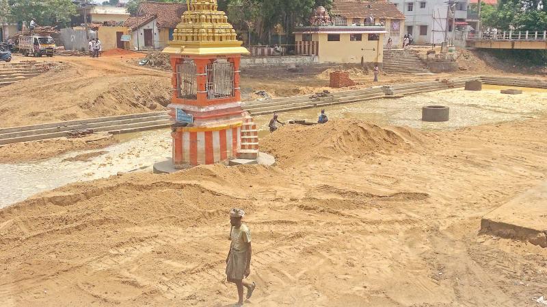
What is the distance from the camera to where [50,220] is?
9023 mm

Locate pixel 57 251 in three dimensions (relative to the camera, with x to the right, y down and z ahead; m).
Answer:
(-3.41, 1.54, 8.01)

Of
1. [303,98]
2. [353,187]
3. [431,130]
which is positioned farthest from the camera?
[303,98]

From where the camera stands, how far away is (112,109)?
847 inches

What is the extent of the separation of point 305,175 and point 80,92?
13.9 m

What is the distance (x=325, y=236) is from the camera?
8836 mm

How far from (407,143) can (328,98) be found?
38.1 feet

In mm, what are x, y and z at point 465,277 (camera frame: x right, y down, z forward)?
(2806, 1816, 7414)

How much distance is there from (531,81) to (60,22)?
4538cm

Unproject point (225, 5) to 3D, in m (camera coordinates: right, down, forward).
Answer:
(-3.24, -9.90, 34.06)

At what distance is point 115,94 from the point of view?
22.4 metres

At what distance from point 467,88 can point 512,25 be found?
18008 mm

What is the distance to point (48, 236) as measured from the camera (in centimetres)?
852

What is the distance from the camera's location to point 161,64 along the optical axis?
32.7 meters

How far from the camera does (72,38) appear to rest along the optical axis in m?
42.6

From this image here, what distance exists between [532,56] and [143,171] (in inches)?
1662

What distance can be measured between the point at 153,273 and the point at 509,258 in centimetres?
545

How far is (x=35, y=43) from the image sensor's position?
3450 centimetres

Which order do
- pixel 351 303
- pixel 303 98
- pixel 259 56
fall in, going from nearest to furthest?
1. pixel 351 303
2. pixel 303 98
3. pixel 259 56

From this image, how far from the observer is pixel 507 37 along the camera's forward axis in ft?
148

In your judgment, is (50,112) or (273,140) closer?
(273,140)

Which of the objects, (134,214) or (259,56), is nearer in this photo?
(134,214)

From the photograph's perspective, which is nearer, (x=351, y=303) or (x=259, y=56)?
(x=351, y=303)
